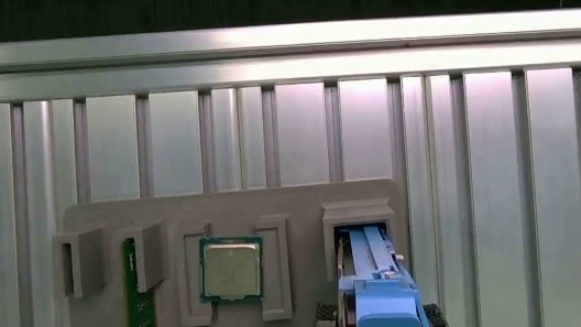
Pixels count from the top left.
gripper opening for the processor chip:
1.3 inches.
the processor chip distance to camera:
9.8 inches.
